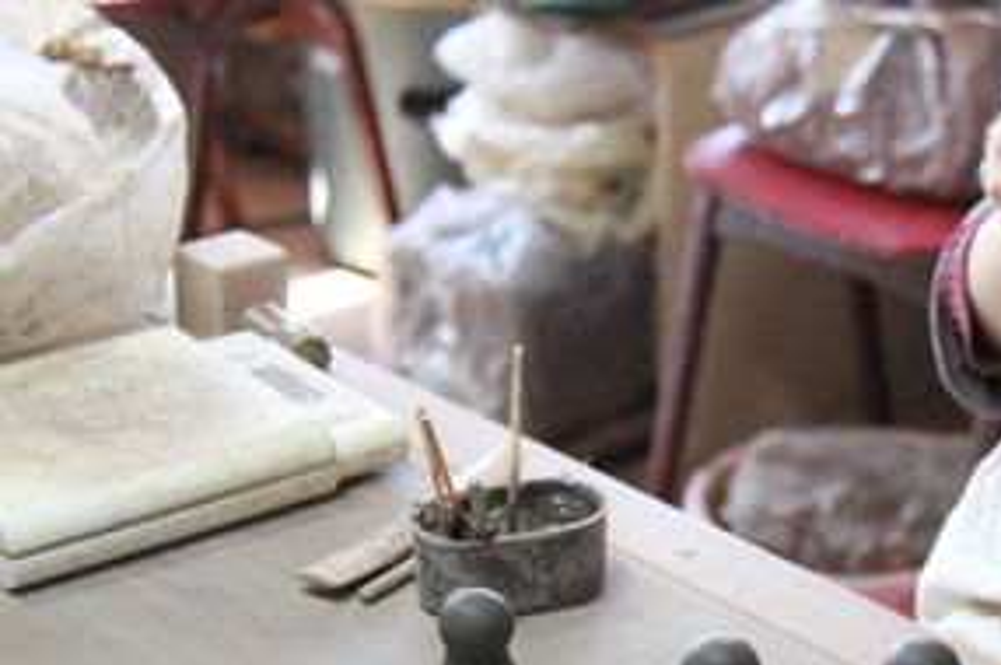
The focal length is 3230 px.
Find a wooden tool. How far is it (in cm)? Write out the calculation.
Location: (383, 544)
Edges: (309, 589), (505, 453)
Size in pixels = √((505 − 309)² + (589 − 453)²) = 239 px
Actual size ≈ 10.6 cm
Depth = focal length × actual size / size in pixels = 3230 × 10.6 / 239 = 143.3 cm
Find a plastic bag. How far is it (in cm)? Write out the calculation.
Location: (523, 302)
Edges: (393, 236), (649, 397)
Size in pixels = √((649 − 393)² + (397 − 236)²) = 302 px
Actual size ≈ 26.8 cm
Depth = focal length × actual size / size in pixels = 3230 × 26.8 / 302 = 286.6 cm
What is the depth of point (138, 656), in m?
1.375
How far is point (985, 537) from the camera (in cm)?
160.6
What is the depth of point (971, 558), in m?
1.604
